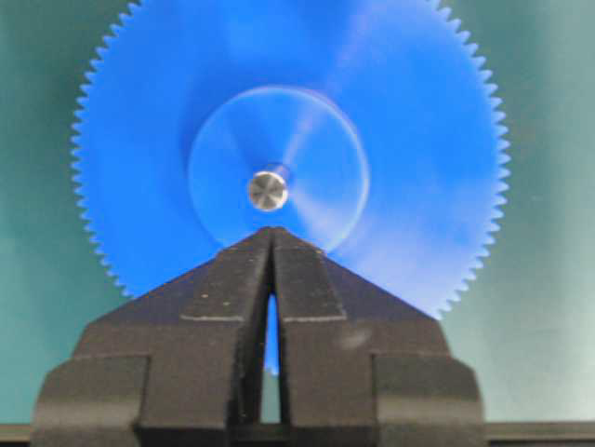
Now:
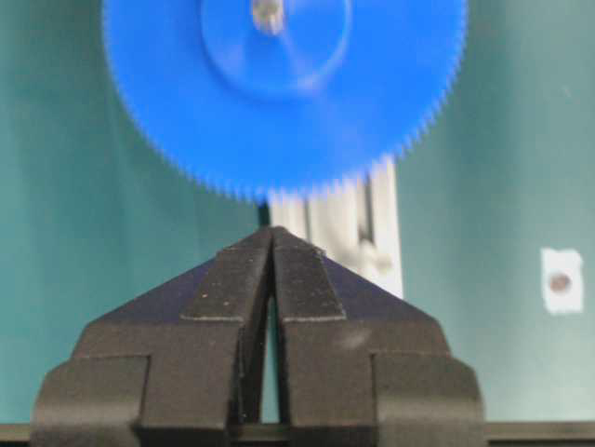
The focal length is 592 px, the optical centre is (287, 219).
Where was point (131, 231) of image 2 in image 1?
hidden
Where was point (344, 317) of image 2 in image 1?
on the gripper
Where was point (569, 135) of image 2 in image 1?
out of view
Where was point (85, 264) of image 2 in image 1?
hidden
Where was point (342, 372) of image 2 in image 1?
on the gripper
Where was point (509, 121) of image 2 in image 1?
[563, 254]
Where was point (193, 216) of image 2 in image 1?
hidden
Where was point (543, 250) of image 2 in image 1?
out of view
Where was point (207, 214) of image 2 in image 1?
hidden
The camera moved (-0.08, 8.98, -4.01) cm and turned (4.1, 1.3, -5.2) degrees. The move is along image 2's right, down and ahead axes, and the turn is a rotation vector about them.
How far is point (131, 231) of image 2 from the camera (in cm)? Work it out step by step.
Match in image 1: hidden, so can't triangulate
Estimated depth ≈ 31.2 cm
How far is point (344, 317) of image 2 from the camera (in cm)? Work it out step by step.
Match in image 1: it moves with the camera, so can't triangulate
Estimated depth ≈ 9.7 cm
